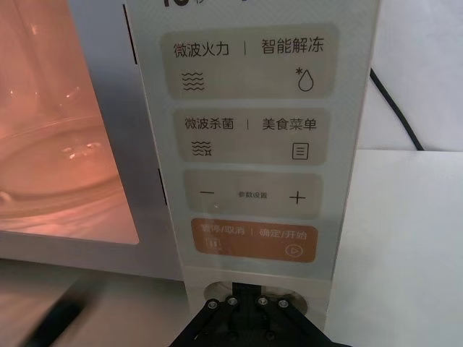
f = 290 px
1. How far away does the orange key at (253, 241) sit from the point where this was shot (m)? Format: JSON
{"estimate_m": 0.132}
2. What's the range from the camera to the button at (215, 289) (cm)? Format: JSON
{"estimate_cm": 14.9}
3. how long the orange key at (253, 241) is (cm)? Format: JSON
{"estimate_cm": 5.8}
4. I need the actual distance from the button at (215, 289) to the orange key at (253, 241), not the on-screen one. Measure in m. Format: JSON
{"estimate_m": 0.038}
